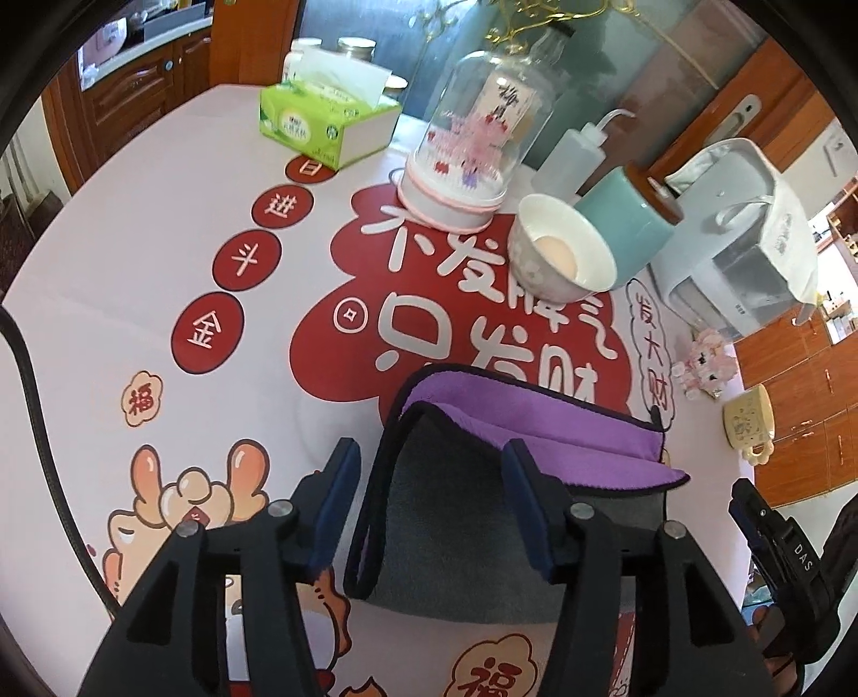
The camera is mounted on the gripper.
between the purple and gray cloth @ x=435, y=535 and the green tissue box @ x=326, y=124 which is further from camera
green tissue box
